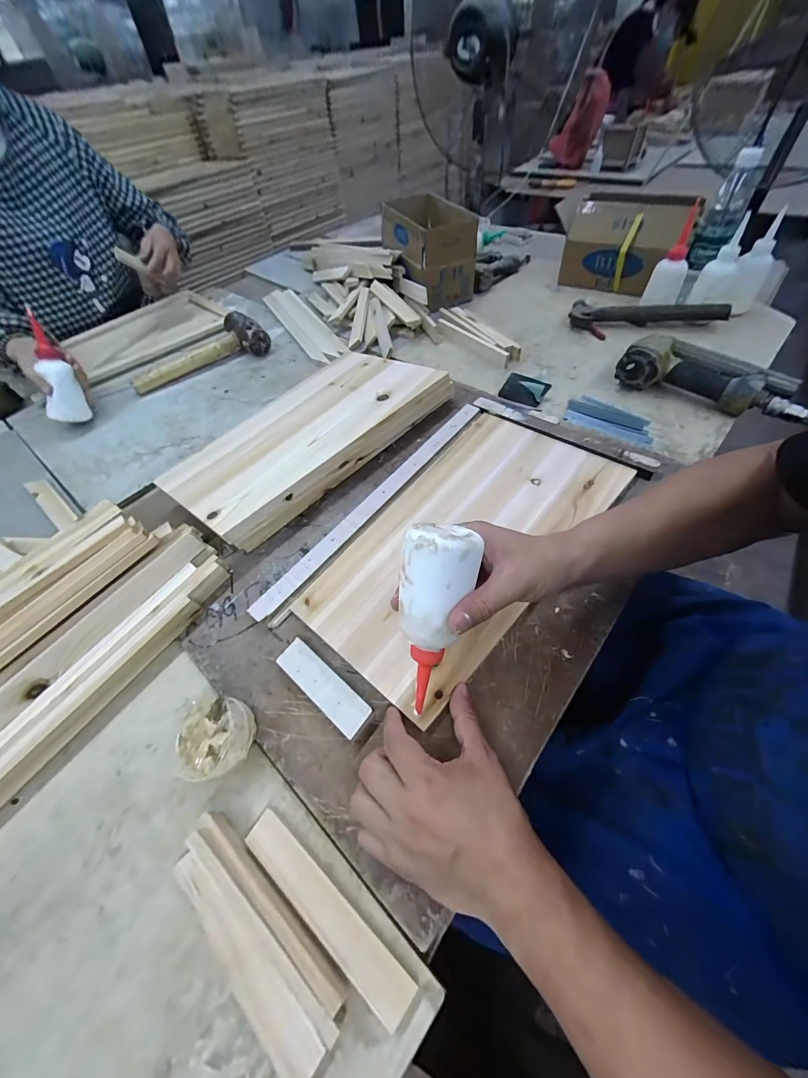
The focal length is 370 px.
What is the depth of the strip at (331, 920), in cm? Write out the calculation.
Opposite edges: (254, 826), (406, 1013)
Physical span ≈ 17.8 cm
Span in pixels = sqrt((406 - 254)^2 + (1013 - 826)^2) = 241 px
Distance from the camera = focal length * physical span / span in pixels = 370 * 17.8 / 241 = 27.3 cm
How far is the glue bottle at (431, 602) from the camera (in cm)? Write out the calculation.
Opposite edges: (451, 525), (416, 715)
Physical span ≈ 15.8 cm
Span in pixels = sqrt((451 - 416)^2 + (715 - 525)^2) = 193 px
Distance from the camera = focal length * physical span / span in pixels = 370 * 15.8 / 193 = 30.3 cm
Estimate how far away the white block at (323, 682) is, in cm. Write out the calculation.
Opposite edges: (285, 649), (363, 726)
Physical span ≈ 10.8 cm
Span in pixels = sqrt((363 - 285)^2 + (726 - 649)^2) = 110 px
Distance from the camera = focal length * physical span / span in pixels = 370 * 10.8 / 110 = 36.3 cm
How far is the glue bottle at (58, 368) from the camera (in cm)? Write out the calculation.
Opposite edges: (26, 308), (74, 425)
Physical span ≈ 21.6 cm
Span in pixels = sqrt((74 - 26)^2 + (425 - 308)^2) = 126 px
Distance from the camera = focal length * physical span / span in pixels = 370 * 21.6 / 126 = 63.4 cm
